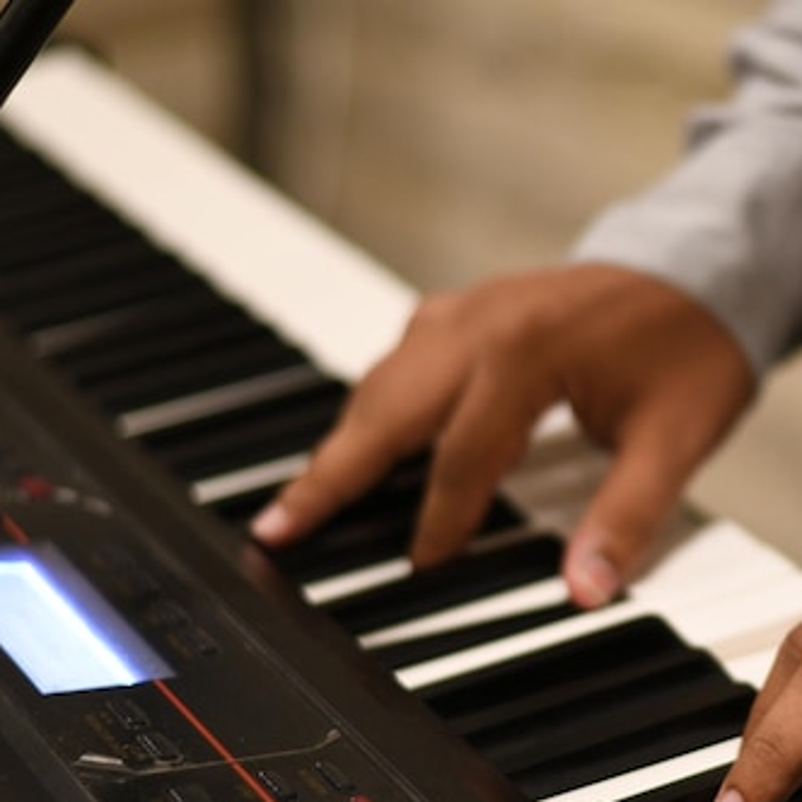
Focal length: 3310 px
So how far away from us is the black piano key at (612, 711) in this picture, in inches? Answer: It's about 36.0 inches away.
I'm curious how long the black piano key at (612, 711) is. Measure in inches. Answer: close to 3.5 inches
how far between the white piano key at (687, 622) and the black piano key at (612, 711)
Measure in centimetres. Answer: Close to 6.1 centimetres.
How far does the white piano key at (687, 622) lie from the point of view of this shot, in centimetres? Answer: Maybe 96.6 centimetres.
